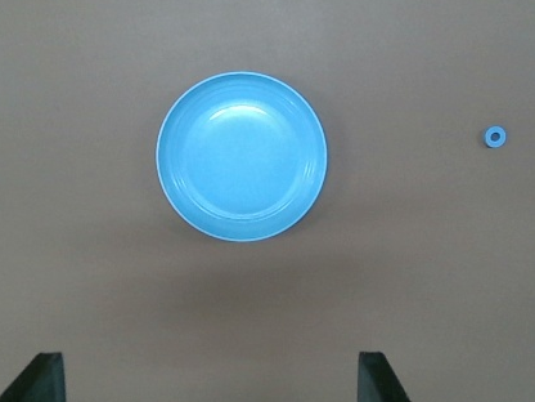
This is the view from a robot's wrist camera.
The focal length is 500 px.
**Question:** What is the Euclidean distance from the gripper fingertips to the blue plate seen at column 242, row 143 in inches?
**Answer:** About 17.2 inches.

